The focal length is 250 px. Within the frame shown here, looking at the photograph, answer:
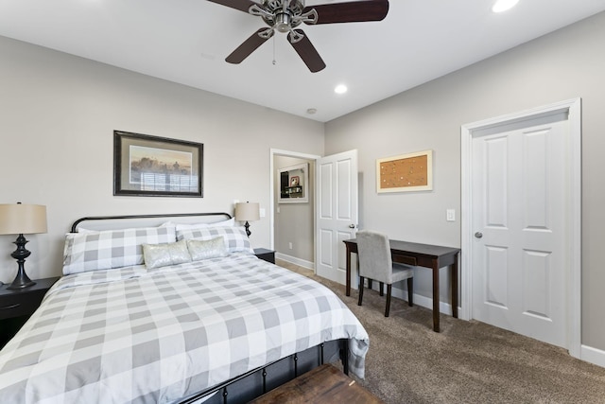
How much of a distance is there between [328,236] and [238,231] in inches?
67.0

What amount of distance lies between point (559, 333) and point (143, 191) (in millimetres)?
4306

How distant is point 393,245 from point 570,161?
174 centimetres

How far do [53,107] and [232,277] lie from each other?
242cm

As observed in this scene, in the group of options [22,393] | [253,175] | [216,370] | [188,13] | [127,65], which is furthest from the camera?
[253,175]

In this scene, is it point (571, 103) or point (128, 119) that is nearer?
point (571, 103)

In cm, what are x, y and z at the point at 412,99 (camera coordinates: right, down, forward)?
(142, -131, 321)

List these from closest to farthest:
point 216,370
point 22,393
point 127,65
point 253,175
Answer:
point 22,393 < point 216,370 < point 127,65 < point 253,175

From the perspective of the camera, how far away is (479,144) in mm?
2695

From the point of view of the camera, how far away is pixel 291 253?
5.29 meters

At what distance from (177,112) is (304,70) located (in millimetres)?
1636

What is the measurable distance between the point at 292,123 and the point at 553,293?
147 inches

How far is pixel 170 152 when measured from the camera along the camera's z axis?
9.87ft

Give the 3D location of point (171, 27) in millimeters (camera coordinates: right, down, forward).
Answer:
(-1111, -1477, 2123)

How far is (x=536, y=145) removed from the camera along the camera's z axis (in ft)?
7.64

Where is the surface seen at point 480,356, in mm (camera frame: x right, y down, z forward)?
(1481, 1280, 2078)

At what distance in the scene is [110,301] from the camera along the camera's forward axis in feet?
4.89

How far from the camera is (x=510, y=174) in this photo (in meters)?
2.48

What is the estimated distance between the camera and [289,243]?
534cm

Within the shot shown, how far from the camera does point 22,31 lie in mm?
2164

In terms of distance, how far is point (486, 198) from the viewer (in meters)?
2.66

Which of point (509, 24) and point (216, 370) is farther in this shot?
point (509, 24)

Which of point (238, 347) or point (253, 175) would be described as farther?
point (253, 175)
